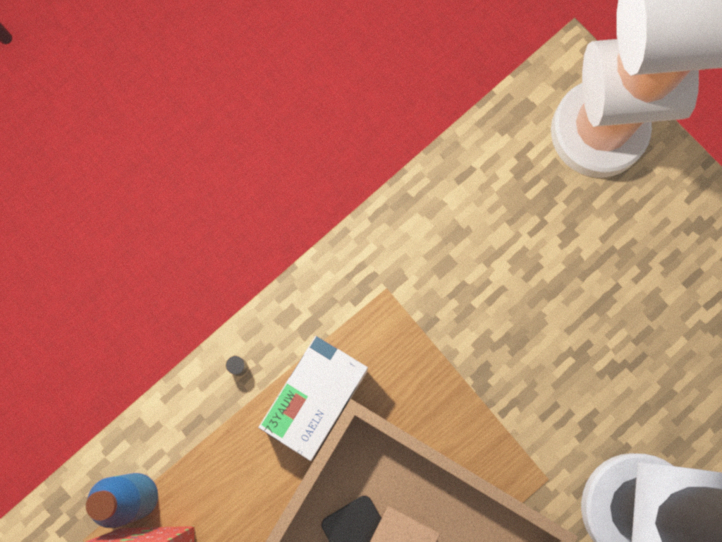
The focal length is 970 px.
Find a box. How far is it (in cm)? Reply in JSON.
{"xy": [314, 398], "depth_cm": 112.9}
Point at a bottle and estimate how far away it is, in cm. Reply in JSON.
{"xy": [121, 500], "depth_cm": 104.5}
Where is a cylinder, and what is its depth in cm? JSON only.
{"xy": [236, 365], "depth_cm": 117.0}
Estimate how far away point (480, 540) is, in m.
1.169
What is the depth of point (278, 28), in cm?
211.0
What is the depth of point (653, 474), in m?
0.982
